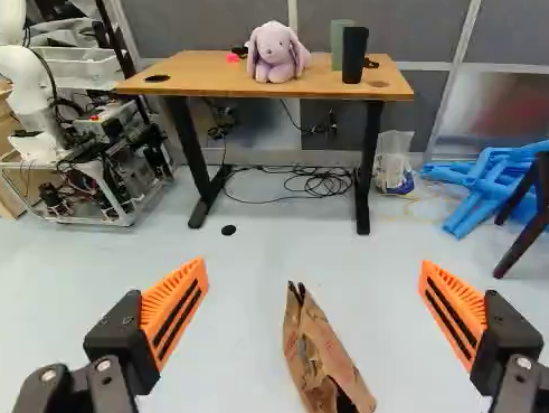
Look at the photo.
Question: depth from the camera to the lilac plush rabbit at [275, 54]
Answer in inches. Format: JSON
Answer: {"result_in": 35.7}

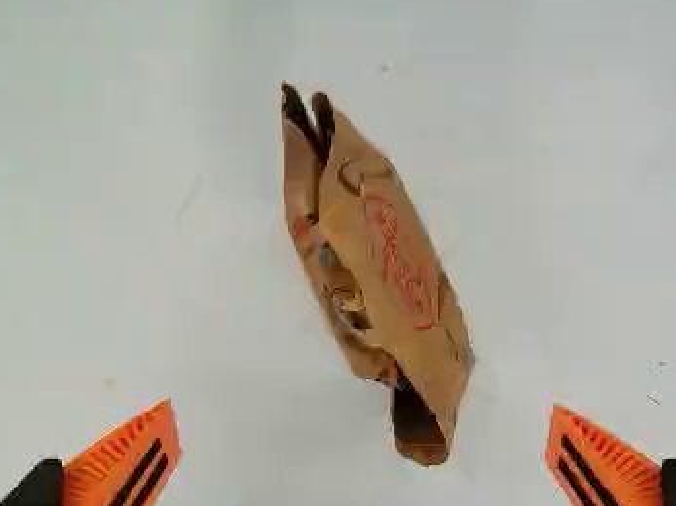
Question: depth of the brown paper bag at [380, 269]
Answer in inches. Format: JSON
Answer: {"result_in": 18.9}

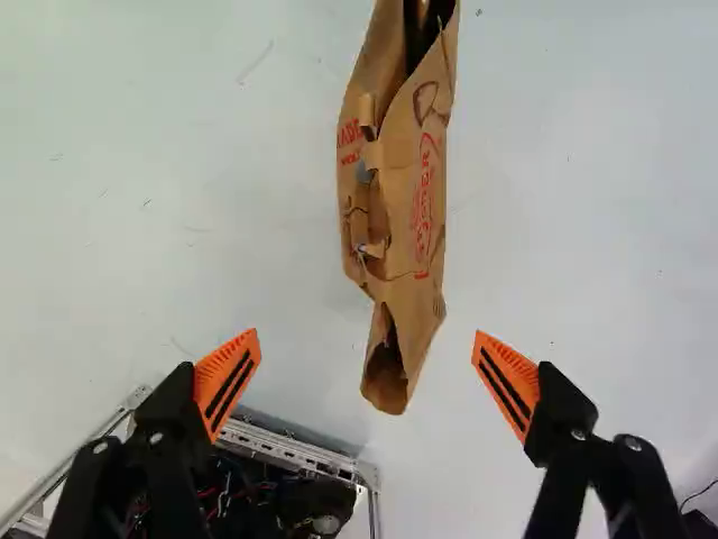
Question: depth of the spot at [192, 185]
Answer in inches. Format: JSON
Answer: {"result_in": 19.1}

